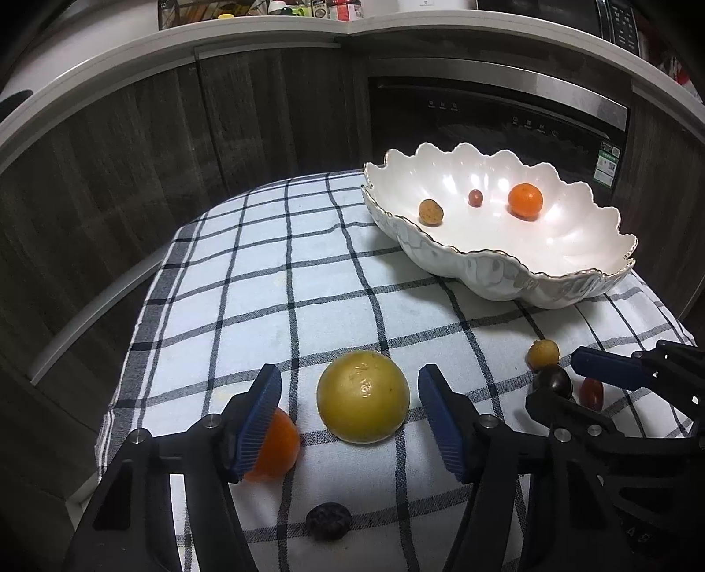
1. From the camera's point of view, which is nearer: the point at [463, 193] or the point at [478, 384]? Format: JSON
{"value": "point at [478, 384]"}
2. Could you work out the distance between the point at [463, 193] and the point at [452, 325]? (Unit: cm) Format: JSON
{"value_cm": 21.6}
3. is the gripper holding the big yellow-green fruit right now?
no, it's resting on the cloth between the open jaws
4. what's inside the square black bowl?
bowl is white with a scalloped rim; it holds an orange fruit and two small brownish items
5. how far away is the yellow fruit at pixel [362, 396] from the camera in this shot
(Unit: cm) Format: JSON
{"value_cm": 11.4}
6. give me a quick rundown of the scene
Kitchen table with a checked cloth, dark wood-grain cabinets and a built-in appliance behind it. A scalloped bowl with a few small items sits toward the back right, and more fruit and small round items are on the cloth in front. Black gripper jaws are open around a round yellow-green fruit, with another black gripper-like part at the right edge.
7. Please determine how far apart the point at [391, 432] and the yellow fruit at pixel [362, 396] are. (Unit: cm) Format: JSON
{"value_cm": 2.9}
